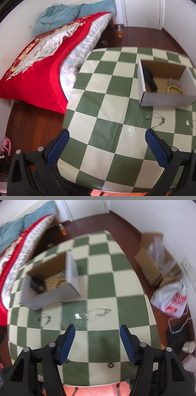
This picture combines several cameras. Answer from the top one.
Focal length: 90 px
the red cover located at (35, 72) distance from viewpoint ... 41.1cm
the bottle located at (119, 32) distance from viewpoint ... 126.4cm
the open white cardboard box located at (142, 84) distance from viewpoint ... 19.6cm
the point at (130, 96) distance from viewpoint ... 26.8cm
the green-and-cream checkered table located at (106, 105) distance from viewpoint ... 27.1cm
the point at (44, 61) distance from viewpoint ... 42.0cm
